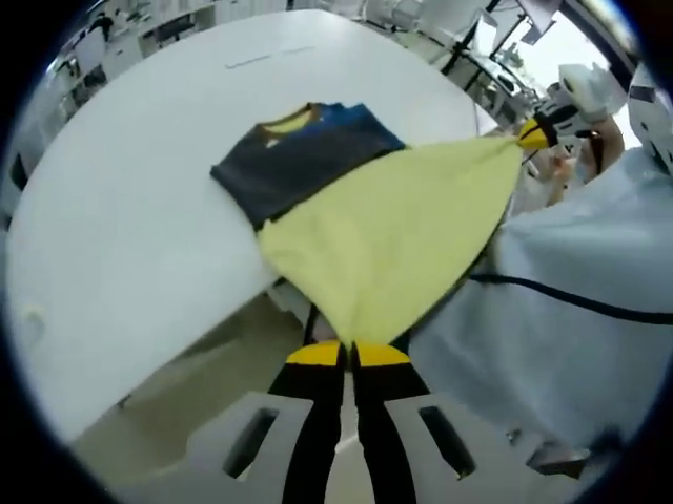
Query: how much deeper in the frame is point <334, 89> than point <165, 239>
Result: Roughly 6.9 inches
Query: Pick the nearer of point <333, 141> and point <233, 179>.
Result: Point <233, 179>
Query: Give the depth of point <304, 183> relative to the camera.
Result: Roughly 13.2 inches
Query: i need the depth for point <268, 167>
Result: Roughly 13.0 inches
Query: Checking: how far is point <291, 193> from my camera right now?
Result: Roughly 12.6 inches
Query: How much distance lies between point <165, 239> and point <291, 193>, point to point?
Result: Roughly 8.6 inches
